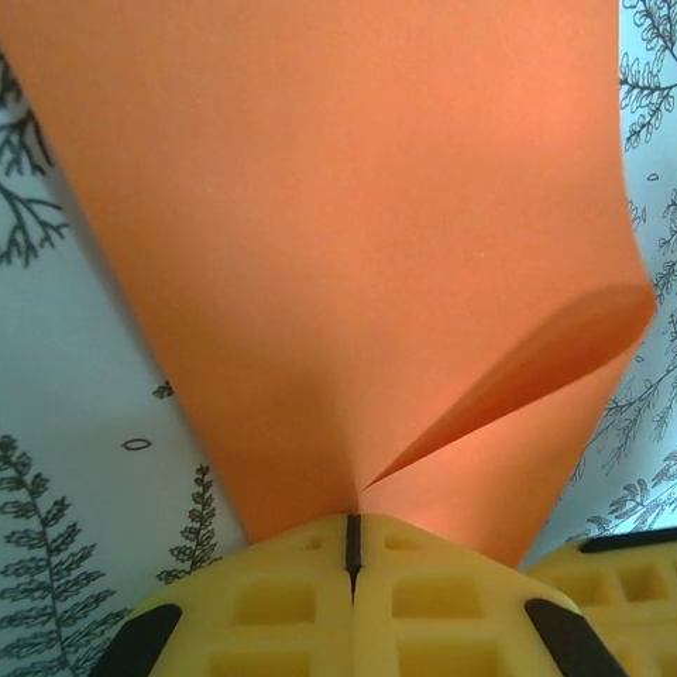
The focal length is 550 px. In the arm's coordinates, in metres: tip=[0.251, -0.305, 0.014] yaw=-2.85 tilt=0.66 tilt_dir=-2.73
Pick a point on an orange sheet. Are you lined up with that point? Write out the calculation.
Orange sheet: at (354, 203)
Spot straight below the gripper: (347, 536)
Gap right in the image ≈ 0.001 m
Gap up in the image ≈ 0.056 m
Image right, in the arm's axes = (cos(yaw), sin(yaw)) = (cos(-2.85), sin(-2.85)) = (-0.958, -0.287)
Image up, in the arm's axes = (-sin(yaw), cos(yaw)) = (0.287, -0.958)
Move = gap right · image right + gap up · image up = 0.001 · (-0.958, -0.287) + 0.056 · (0.287, -0.958) = (0.015, -0.054) m
Target = tip + move = (0.251, -0.305) + (0.015, -0.054) = (0.266, -0.359) m
Distance to move = √(0.015² + (-0.054)²) = 0.056 m
Lined up (within 0.02 m)? 0.056 ≥ 0.02, so no
